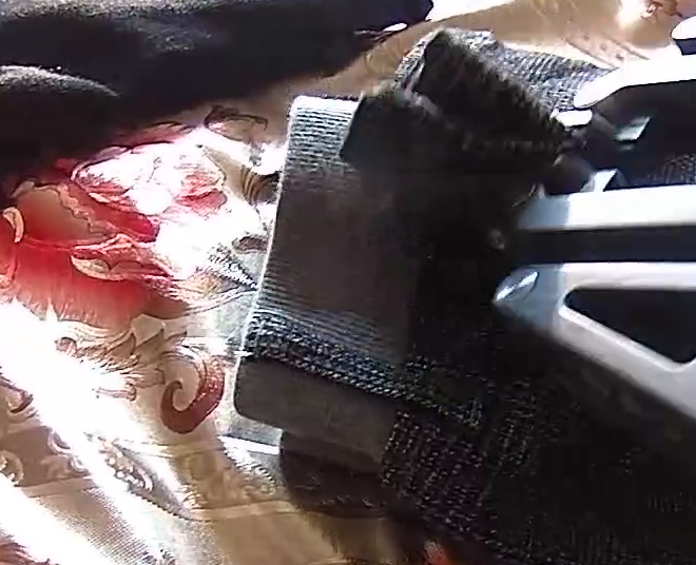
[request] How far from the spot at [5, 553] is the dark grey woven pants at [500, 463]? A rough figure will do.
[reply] 114 millimeters
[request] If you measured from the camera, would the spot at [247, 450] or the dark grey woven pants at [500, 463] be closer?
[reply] The dark grey woven pants at [500, 463]
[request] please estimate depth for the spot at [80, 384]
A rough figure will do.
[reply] 195 millimeters
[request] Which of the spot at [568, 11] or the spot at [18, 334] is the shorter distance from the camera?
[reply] The spot at [18, 334]
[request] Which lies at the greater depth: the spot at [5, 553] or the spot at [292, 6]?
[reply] The spot at [292, 6]
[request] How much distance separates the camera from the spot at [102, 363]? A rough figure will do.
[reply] 201 millimeters
